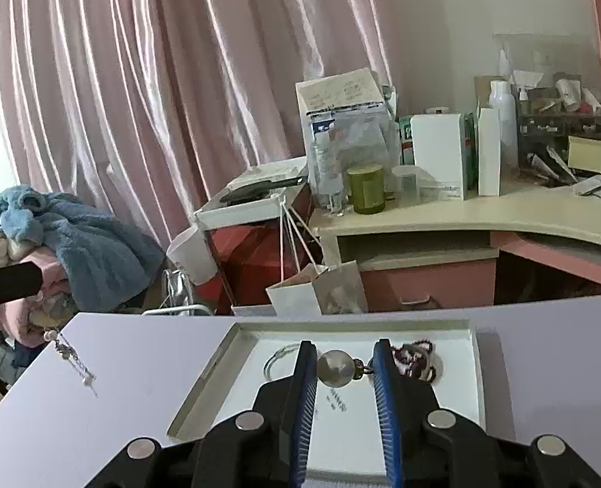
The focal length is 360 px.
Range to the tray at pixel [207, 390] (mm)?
Approx. 377 millimetres.
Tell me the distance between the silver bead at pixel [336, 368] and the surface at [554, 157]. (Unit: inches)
Approx. 35.0 inches.
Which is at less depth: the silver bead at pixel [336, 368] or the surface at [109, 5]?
The silver bead at pixel [336, 368].
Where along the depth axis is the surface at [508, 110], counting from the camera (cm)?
Approx. 75.6 centimetres.
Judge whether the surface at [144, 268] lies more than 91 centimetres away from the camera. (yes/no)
Yes.
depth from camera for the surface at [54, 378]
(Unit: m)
Approx. 0.475 metres.
